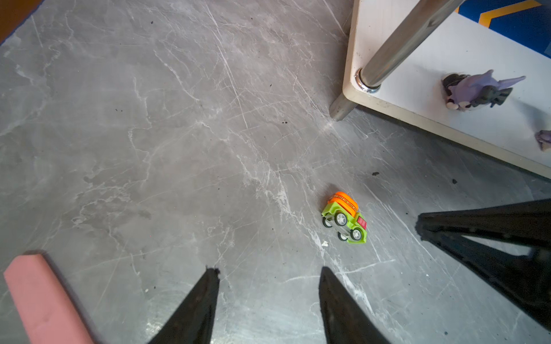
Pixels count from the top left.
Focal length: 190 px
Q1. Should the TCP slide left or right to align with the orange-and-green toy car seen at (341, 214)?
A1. Right

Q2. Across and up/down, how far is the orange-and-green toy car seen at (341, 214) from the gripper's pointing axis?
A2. Right by 81 millimetres, down by 47 millimetres

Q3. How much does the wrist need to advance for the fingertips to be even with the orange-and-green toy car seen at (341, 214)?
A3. Approximately 103 millimetres

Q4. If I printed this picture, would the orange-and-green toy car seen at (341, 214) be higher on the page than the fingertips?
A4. Yes

